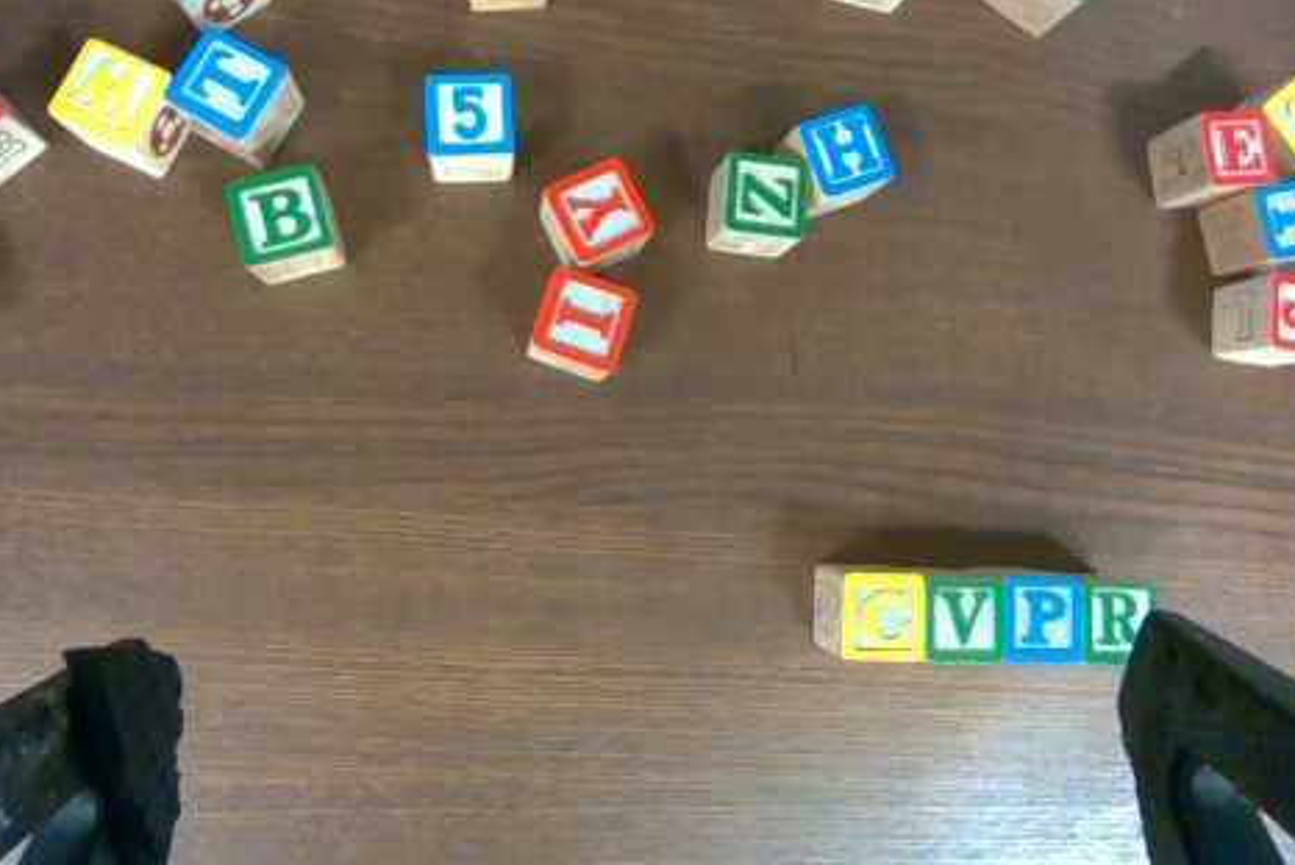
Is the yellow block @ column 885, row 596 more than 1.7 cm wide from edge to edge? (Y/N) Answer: Y
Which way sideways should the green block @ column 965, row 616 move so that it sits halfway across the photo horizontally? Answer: Left
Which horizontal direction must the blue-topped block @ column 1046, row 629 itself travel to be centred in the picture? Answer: Left
